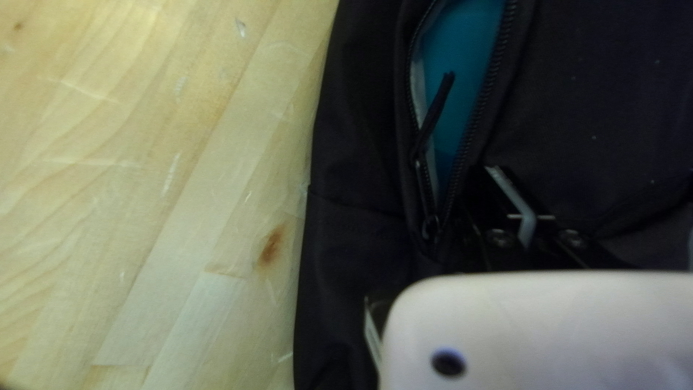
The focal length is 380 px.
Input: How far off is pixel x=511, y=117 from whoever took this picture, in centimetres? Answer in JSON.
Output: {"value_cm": 20.7}
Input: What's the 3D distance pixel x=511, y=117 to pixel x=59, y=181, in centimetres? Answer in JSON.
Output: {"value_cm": 21.2}
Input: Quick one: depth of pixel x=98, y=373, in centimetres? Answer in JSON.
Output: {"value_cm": 17.4}
